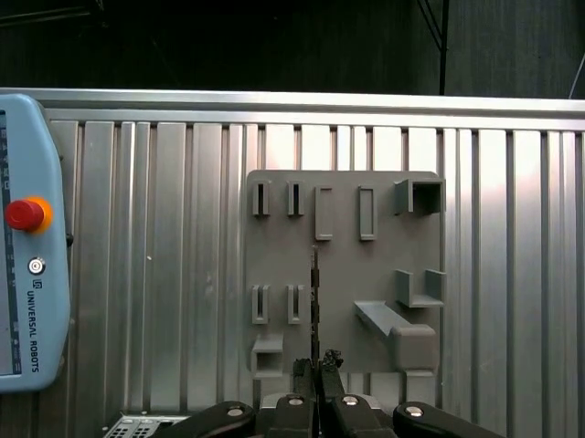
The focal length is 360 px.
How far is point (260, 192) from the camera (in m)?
0.38
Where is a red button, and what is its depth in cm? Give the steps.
Location: (25, 214)
Edge pixels: (24, 200), (24, 230)
Size in the image = 230 - 200 = 30 px
True size: about 2.8 cm
Depth = focal length * true size / size in the image = 360 * 2.8 / 30 = 33.6 cm
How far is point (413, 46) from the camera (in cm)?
122.9
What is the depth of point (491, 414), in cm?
39.0
